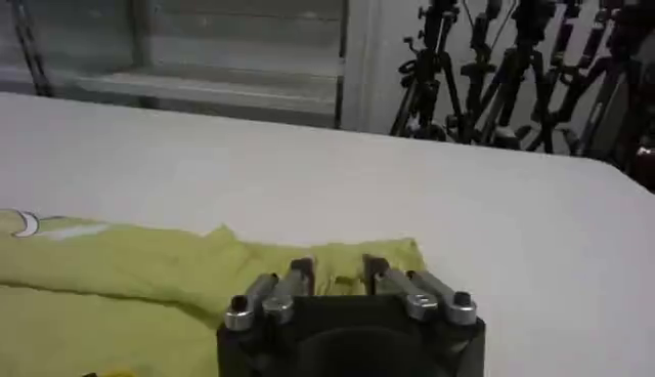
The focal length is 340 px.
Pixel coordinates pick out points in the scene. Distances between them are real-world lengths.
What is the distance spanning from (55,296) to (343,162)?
32.9cm

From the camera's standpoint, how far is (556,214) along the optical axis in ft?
1.202

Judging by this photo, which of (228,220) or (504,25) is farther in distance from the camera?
(504,25)

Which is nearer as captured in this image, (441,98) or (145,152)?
(145,152)

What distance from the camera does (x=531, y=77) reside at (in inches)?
42.53

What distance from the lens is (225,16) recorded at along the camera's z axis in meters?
1.295

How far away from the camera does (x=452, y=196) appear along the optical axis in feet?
1.289

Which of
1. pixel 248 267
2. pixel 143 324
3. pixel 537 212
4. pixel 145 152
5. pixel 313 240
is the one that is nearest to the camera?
pixel 143 324

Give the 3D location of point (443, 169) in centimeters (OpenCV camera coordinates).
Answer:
(15.1, -3.4, 45.7)

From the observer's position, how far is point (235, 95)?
103.6 cm

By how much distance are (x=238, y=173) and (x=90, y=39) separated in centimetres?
116.6

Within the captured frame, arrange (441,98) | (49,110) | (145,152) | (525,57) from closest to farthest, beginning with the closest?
(145,152), (49,110), (525,57), (441,98)

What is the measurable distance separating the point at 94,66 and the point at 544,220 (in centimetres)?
145.1

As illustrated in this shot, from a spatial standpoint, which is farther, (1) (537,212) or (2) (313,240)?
(1) (537,212)

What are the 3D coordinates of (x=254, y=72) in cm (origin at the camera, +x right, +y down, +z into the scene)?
(-30.1, -47.7, 131.7)

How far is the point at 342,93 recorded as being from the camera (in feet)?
2.910

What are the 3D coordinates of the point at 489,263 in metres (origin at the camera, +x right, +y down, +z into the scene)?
(0.134, 0.058, 0.286)

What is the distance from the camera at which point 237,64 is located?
1.363m

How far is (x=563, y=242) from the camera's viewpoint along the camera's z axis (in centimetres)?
32.1

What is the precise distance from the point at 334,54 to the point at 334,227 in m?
1.101

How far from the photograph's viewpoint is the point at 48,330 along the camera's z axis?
0.206m

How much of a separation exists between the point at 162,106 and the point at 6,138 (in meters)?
1.104

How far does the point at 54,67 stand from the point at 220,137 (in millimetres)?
950
